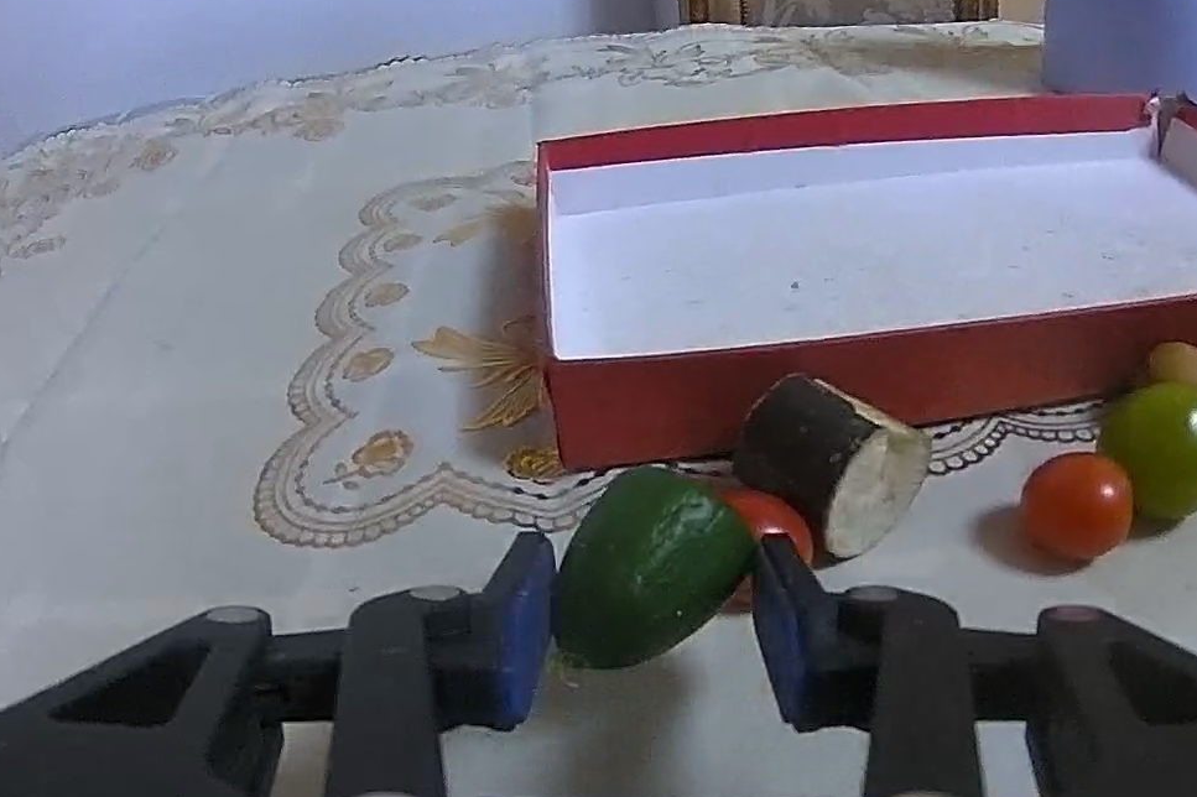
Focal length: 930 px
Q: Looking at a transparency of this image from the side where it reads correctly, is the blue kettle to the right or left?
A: Right
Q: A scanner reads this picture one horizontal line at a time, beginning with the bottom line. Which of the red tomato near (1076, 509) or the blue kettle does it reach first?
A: The red tomato
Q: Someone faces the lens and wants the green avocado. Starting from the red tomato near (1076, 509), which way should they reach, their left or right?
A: Right
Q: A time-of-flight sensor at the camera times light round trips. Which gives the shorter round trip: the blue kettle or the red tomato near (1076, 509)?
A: The red tomato
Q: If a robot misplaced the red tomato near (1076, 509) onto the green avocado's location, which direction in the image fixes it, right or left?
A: Right
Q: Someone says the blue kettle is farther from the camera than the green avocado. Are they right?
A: Yes
